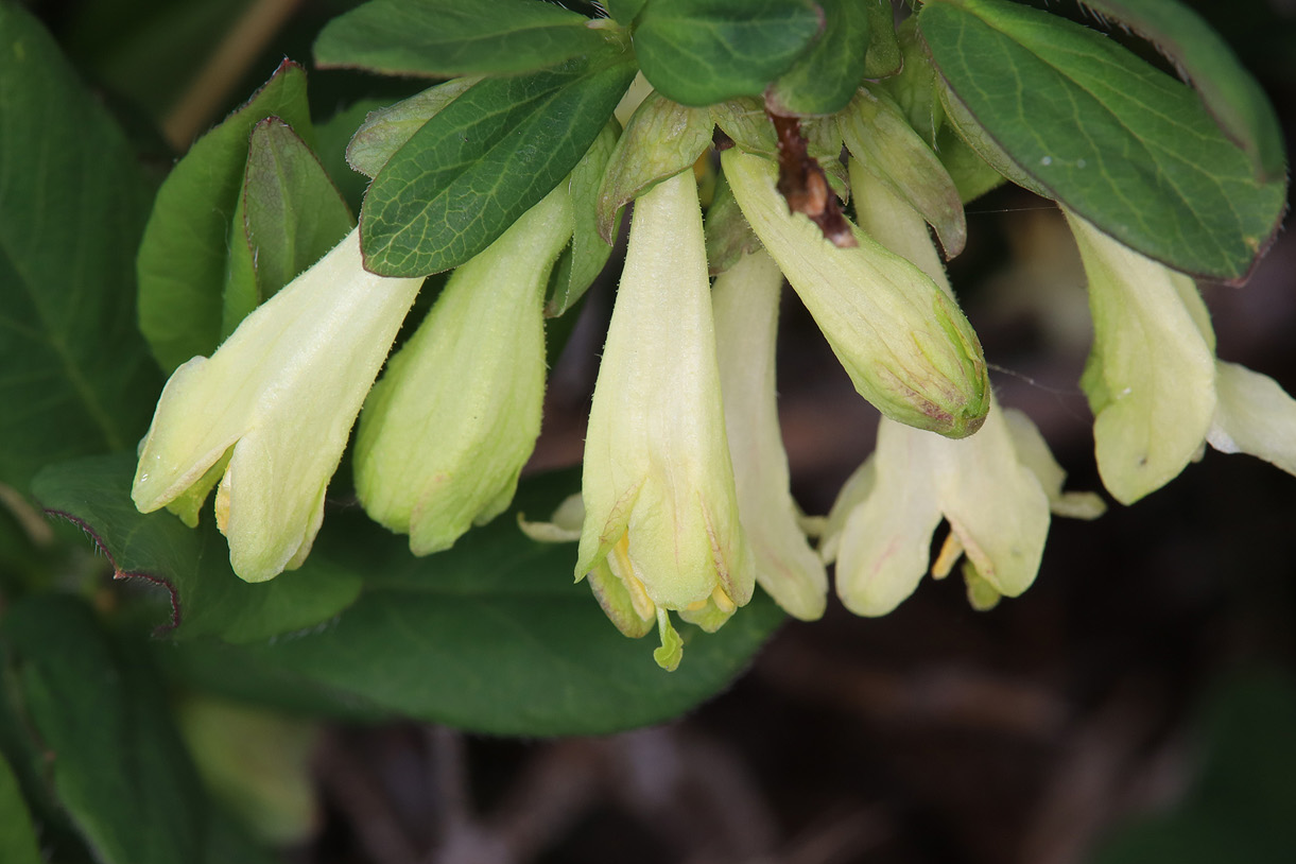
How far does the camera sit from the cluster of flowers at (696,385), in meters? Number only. 0.059
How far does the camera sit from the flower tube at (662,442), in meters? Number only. 0.058
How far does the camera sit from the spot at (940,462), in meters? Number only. 0.064
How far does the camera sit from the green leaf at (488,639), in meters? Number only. 0.073
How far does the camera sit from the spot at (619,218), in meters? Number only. 0.060
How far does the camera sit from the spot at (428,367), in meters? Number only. 0.060
